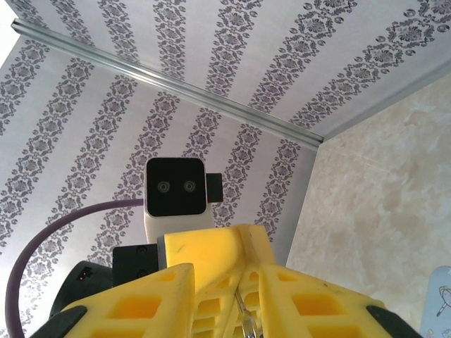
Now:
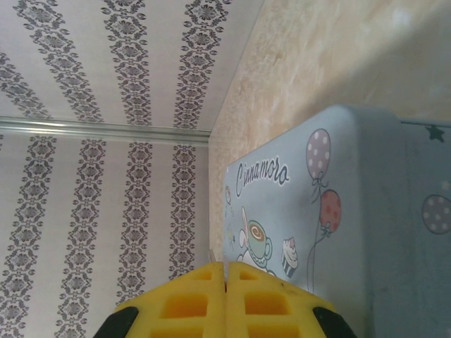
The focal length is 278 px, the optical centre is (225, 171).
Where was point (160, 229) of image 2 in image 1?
[246, 213]
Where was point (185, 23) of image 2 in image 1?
[378, 38]
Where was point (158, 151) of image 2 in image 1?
[264, 139]
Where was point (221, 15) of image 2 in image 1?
[423, 40]
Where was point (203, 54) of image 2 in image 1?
[372, 69]
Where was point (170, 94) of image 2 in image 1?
[309, 94]
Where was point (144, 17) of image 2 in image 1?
[341, 21]
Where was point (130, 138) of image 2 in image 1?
[243, 119]
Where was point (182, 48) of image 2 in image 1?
[356, 58]
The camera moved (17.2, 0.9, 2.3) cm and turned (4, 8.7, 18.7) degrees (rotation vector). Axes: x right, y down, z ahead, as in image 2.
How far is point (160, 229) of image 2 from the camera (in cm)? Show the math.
Match in image 1: (246, 213)
Lens distortion: small
With the camera's turn undone = (246, 213) rotated by (-4, -8.7, -18.7) degrees = (220, 230)
Shift in x = 220 - 160 = 60 px
Pixels from centre = 220 - 225 = -5 px
Depth = (focal length × move right - pixels from centre × move ahead) / shift = (278 × 17.2 - (-5) × 2.3) / 60 = (4781.6 - (-11.5)) / 60 = 4793.1 / 60 = 79.9 cm
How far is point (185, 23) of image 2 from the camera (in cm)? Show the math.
Match in image 1: (378, 38)
Lens distortion: small
With the camera's turn undone = (378, 38) rotated by (-4, -8.7, -18.7) degrees = (282, 36)
Shift in x = 282 - 185 = 97 px
Pixels from centre = 282 - 225 = 57 px
Depth = (focal length × move right - pixels from centre × move ahead) / shift = (278 × 17.2 - 57 × 2.3) / 97 = (4781.6 - 131.1) / 97 = 4650.5 / 97 = 47.9 cm
